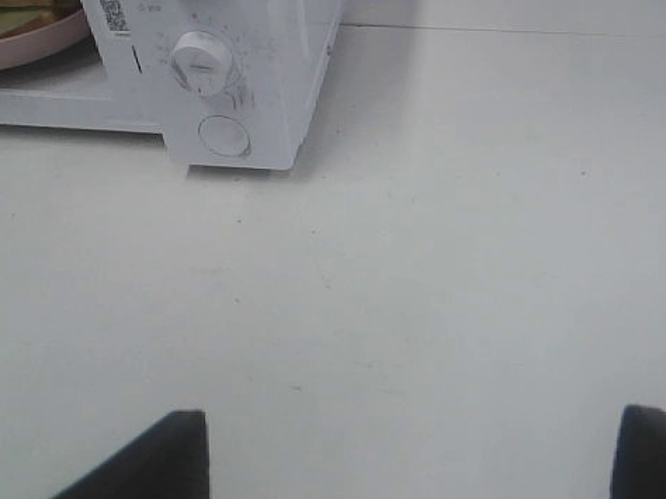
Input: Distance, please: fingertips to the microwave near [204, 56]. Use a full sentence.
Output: The distance separating the microwave from the fingertips is 0.387 m.
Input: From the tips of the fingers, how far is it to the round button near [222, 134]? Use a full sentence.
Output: From the end effector fingertips to the round button near [222, 134] it is 0.431 m.
